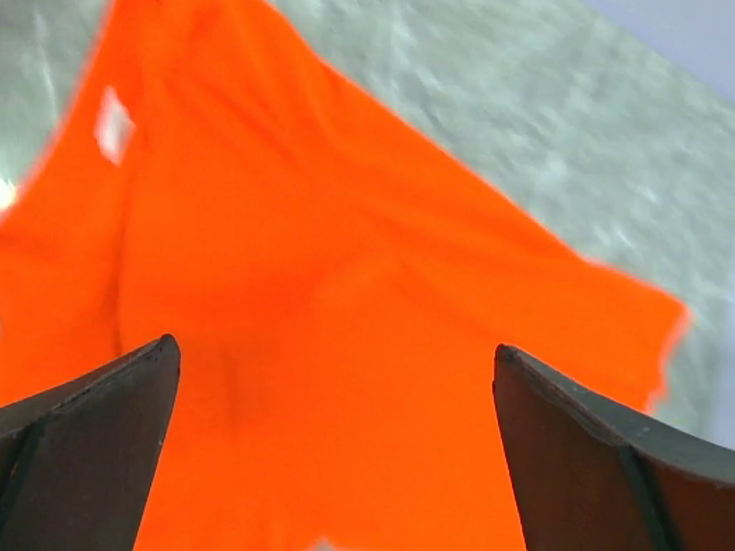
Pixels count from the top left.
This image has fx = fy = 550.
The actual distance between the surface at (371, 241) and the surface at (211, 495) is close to 20.0 cm.
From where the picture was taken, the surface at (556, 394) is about 10.5 cm away.
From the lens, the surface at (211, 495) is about 34.5 cm away.
